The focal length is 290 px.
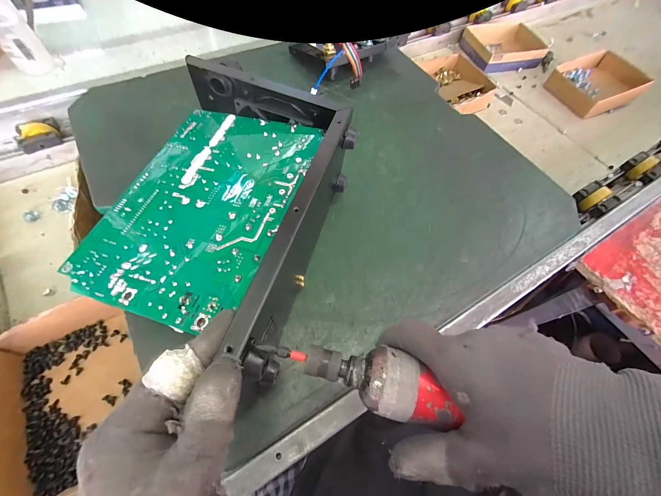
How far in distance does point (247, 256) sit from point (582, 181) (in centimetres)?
65.4

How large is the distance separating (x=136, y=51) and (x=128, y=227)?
19.51 inches

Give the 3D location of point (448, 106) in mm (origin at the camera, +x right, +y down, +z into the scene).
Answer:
(207, -248, 503)

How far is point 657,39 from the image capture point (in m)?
0.90

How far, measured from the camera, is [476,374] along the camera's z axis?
0.15 m

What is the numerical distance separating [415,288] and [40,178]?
62.9 cm

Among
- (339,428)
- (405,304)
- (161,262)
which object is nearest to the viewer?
(161,262)

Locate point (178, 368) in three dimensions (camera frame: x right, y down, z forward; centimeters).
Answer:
(-8.6, 6.8, 16.2)

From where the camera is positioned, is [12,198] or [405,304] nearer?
[405,304]

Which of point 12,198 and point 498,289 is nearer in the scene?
point 498,289

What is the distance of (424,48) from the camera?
2.375 ft

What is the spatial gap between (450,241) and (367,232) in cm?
11.2

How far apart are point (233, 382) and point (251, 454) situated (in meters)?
0.15

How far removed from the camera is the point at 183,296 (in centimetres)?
21.6

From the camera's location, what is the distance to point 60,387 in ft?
1.14

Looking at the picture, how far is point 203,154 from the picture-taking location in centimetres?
29.5

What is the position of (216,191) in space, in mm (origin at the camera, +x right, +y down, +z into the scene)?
(-107, -52, 268)

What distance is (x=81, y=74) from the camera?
0.50 m

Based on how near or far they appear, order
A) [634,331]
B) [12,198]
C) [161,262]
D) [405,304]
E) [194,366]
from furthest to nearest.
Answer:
[12,198]
[634,331]
[405,304]
[161,262]
[194,366]

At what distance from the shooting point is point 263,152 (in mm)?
290

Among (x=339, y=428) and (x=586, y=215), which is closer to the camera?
(x=339, y=428)

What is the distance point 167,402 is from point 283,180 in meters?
0.19

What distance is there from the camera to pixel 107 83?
0.48 meters
